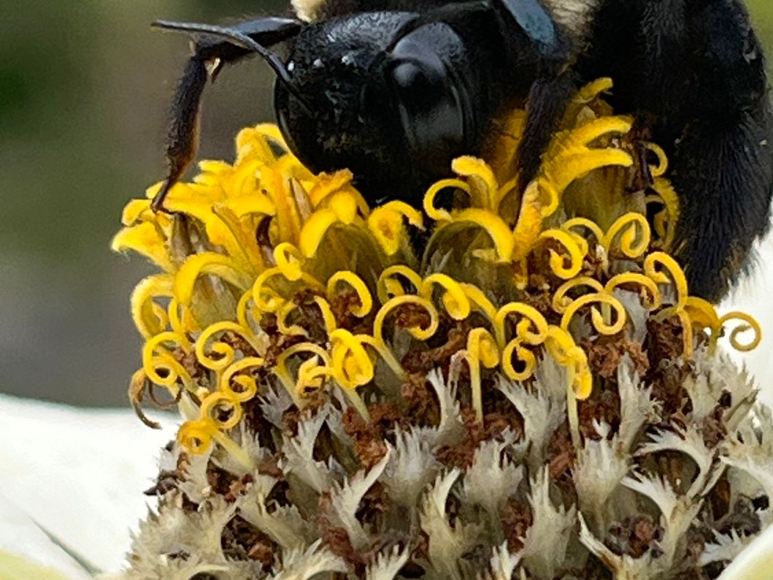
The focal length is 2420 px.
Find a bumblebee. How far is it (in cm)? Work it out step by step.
Position in the image: (509, 32)
Opposite edges: (159, 23), (762, 65)
Size in the image = √((762 - 159)² + (65 - 23)²) = 604 px
Real size ≈ 1.9 cm
Depth = focal length · real size / size in the image = 2420 · 1.9 / 604 = 7.6 cm
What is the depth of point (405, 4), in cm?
7.5
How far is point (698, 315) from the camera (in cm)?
8.1
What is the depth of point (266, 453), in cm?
7.8
